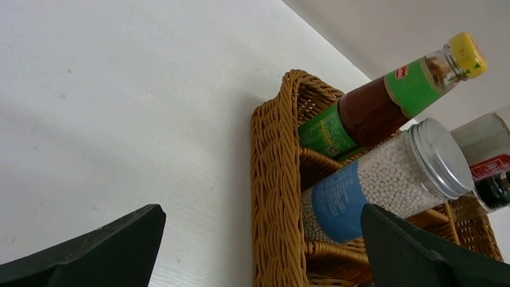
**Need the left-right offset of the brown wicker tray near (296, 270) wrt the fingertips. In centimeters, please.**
right by 2.2 cm

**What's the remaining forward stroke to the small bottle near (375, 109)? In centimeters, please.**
around 13.2 cm

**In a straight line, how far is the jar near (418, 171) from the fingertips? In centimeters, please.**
around 12.6 cm

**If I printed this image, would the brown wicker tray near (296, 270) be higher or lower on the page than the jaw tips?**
lower

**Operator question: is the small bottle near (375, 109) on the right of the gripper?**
yep

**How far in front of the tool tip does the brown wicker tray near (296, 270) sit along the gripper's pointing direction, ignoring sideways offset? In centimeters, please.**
around 1.3 cm

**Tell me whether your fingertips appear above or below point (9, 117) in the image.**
below

